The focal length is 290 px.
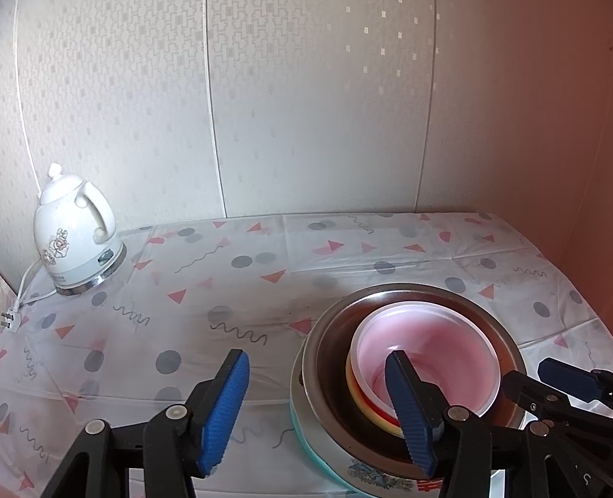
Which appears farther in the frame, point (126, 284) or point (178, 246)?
point (178, 246)

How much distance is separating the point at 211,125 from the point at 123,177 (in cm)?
19.1

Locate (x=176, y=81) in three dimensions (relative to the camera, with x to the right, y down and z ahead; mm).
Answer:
(-211, -278, 387)

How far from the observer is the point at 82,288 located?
14.18 inches

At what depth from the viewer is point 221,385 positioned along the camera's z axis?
0.281 feet

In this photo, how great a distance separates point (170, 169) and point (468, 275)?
51.9 cm

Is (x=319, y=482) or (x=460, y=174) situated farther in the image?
(x=460, y=174)

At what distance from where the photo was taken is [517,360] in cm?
17.7

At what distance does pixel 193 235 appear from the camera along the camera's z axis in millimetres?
482

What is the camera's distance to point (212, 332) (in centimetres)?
30.6

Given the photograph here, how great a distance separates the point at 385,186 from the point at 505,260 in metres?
0.272

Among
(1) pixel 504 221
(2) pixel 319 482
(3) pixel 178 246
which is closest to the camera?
(2) pixel 319 482

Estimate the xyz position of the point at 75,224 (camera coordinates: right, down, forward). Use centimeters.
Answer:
(-33.6, -4.6, 32.6)

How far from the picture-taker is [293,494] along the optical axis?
164 millimetres

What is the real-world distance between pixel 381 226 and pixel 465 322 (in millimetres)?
301

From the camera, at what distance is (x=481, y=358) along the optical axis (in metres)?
0.189

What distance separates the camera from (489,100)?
47.7 cm

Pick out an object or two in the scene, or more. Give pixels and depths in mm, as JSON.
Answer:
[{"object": "white kettle", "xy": [74, 244], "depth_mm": 329}]
